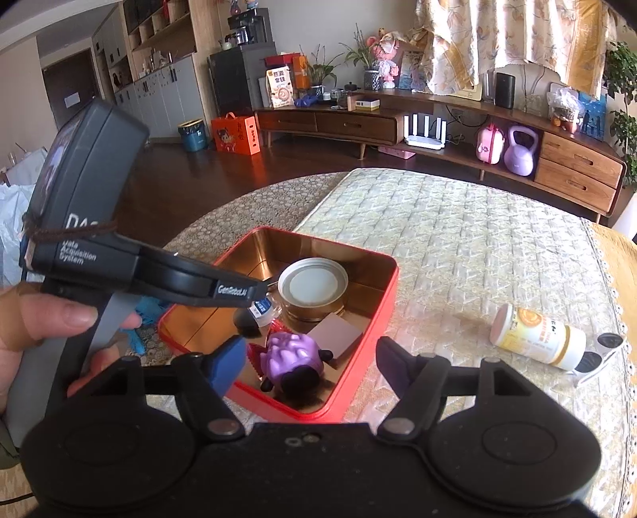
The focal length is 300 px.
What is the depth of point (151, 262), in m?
0.12
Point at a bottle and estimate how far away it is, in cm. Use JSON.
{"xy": [522, 331], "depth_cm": 22.6}
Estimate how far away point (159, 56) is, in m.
2.56
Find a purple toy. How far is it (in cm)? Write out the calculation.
Position in the image: (293, 360)
Edges: (259, 358), (323, 370)
Size in pixels = √((323 − 259)² + (370 − 358)²) = 65 px
Real size ≈ 5.4 cm
Distance = focal length × real size / size in pixels = 300 × 5.4 / 65 = 24.9 cm
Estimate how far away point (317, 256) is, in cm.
34.6
